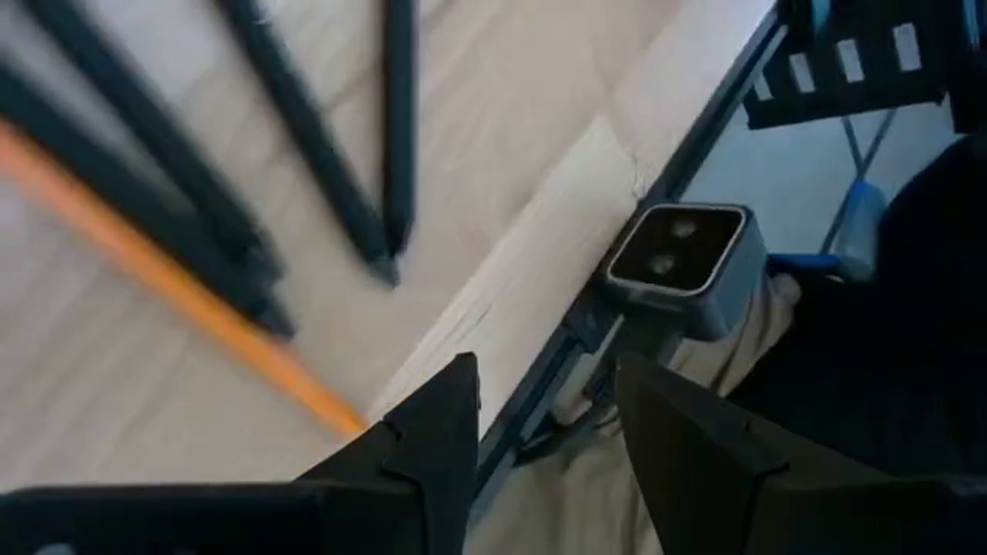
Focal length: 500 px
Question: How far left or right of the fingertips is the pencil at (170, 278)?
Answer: Left by 8.8 centimeters

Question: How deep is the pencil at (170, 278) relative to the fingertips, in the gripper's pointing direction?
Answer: 1.4 centimeters

